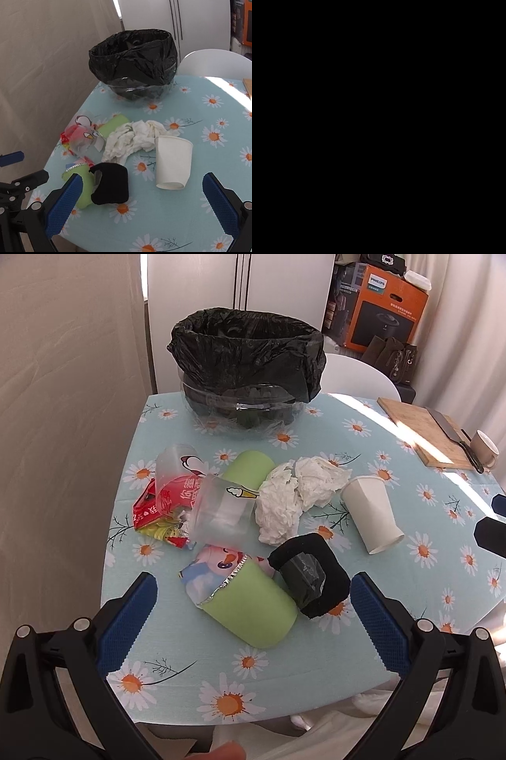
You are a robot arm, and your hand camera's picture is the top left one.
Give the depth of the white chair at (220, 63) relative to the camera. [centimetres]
Its depth is about 48 cm.
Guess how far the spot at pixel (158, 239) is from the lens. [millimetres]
Roughly 201 mm from the viewpoint.
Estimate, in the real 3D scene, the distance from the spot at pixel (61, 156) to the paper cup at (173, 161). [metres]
I'd say 0.32 m.
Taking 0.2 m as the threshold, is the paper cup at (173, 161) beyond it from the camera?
yes
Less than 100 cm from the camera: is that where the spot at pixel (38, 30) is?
yes
